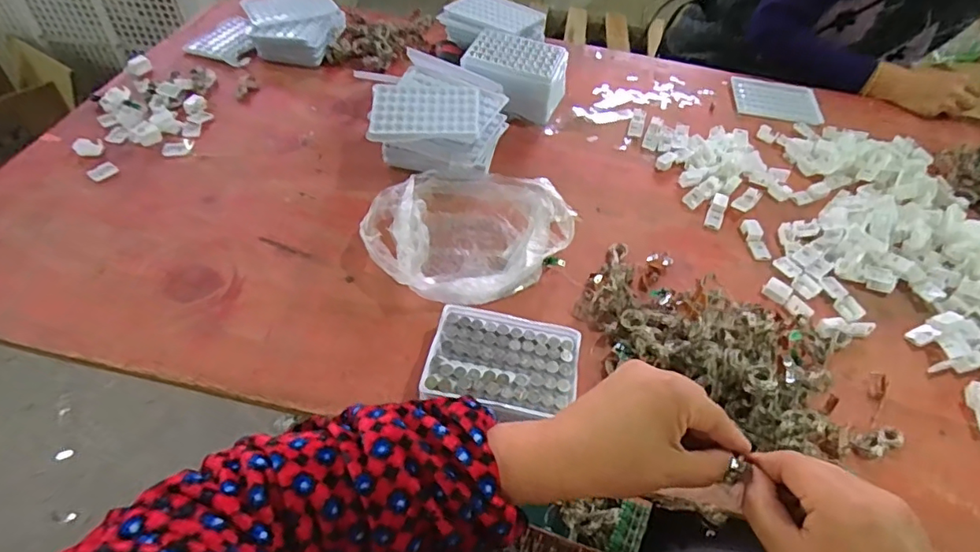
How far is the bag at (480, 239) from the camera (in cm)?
58.0
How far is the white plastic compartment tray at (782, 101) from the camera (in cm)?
84.1
